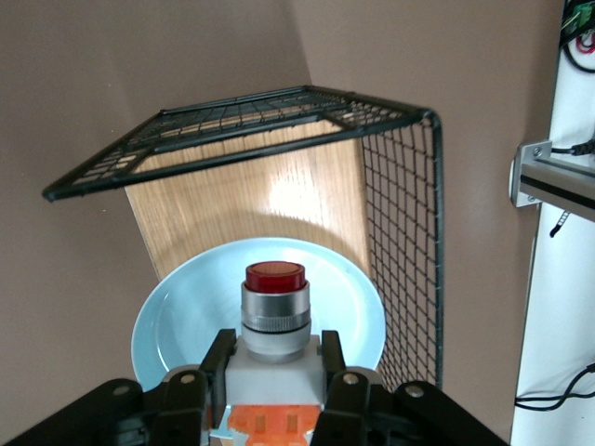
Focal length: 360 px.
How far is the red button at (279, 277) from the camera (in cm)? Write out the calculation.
Actual span ≈ 2.2 cm
Edge pixels: (246, 277), (304, 277)
Span in the image = 304 - 246 = 58 px
Depth = focal length · actual span / span in the image = 360 · 2.2 / 58 = 13.7 cm
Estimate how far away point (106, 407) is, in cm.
10.1
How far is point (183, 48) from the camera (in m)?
0.336
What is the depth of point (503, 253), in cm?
49.3
